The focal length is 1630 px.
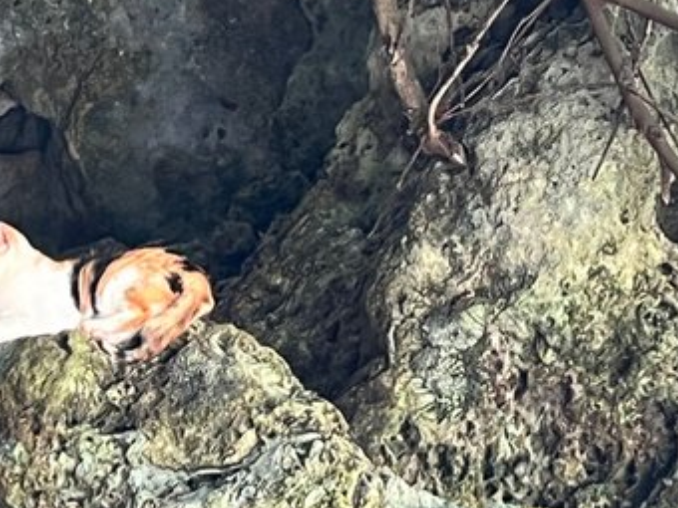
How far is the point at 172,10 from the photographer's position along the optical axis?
4113 millimetres

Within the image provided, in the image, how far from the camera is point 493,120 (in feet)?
10.9

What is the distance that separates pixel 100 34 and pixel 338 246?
3.18ft

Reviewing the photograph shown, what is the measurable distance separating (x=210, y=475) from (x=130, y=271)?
0.41 m

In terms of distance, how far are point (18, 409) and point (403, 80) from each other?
3.39 feet

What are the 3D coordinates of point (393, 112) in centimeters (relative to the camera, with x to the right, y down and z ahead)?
(12, -31, 356)

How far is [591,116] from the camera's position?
3.27 m

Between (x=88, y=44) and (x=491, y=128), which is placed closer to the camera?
(x=491, y=128)

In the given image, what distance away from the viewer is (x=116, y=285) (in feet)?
9.79

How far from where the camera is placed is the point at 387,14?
3282 mm

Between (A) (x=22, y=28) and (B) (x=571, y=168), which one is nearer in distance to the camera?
(B) (x=571, y=168)

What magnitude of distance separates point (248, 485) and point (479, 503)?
0.54m

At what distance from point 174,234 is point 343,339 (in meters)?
0.81

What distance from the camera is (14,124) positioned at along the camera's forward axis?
4.20 metres

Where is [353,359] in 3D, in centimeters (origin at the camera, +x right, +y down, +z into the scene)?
(3, 22, 338)

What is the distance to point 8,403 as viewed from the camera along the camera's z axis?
9.65 feet

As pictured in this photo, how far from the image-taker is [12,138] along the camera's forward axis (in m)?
4.21

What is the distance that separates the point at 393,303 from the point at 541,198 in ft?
1.18

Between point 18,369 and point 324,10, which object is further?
point 324,10

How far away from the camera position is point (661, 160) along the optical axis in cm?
318

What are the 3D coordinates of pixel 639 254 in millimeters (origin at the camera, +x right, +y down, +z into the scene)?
(597, 0, 3252)
